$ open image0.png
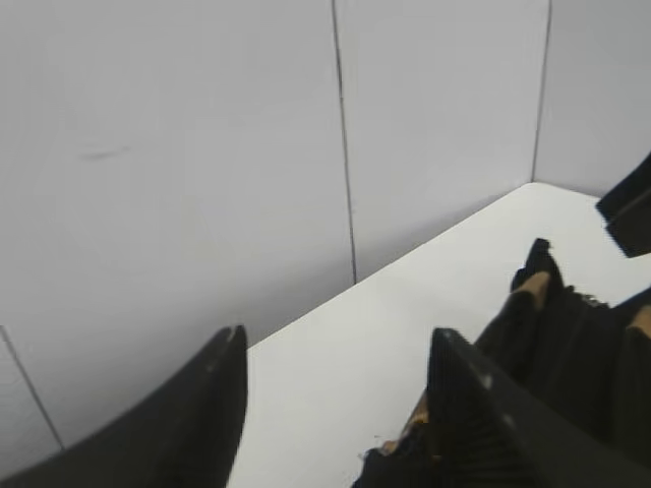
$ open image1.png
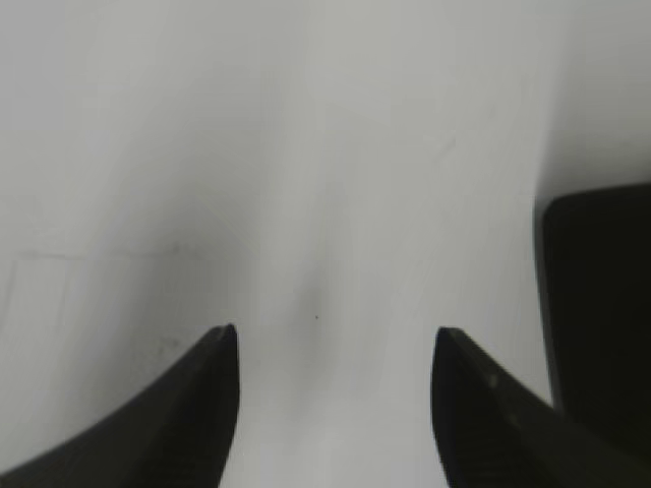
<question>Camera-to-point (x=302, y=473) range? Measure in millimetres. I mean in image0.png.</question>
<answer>399mm</answer>
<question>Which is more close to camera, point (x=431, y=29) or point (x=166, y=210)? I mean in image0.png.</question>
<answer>point (x=166, y=210)</answer>
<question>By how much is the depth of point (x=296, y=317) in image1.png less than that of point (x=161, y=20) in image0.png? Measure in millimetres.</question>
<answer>174mm</answer>
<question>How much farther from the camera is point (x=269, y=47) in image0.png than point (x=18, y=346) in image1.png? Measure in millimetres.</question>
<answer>252mm</answer>
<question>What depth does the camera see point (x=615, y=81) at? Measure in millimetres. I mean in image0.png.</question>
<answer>717mm</answer>
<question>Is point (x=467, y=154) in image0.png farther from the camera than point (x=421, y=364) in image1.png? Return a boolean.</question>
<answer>true</answer>
